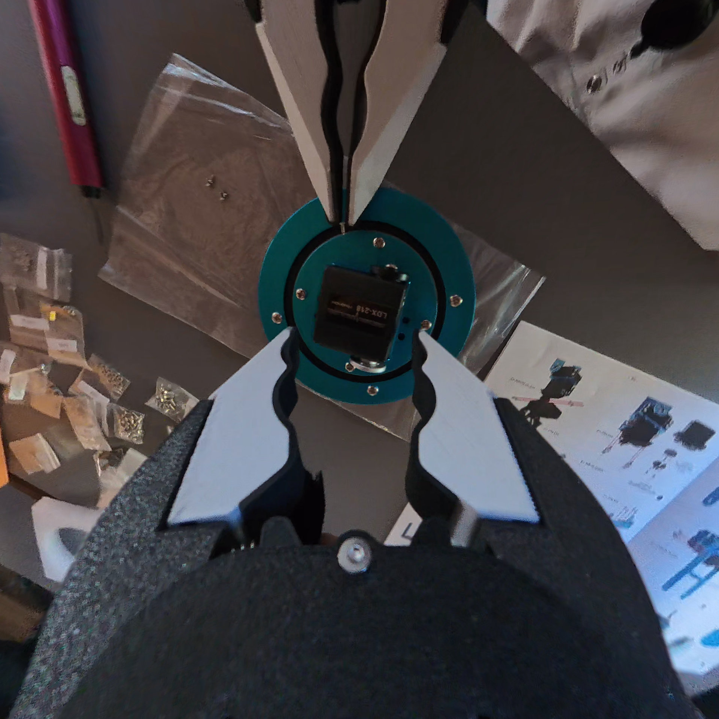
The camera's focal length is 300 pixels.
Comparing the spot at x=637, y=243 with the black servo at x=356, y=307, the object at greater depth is the spot at x=637, y=243.
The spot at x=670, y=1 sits 0.15 metres from the camera.
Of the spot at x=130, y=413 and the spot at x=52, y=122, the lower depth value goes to the spot at x=52, y=122.
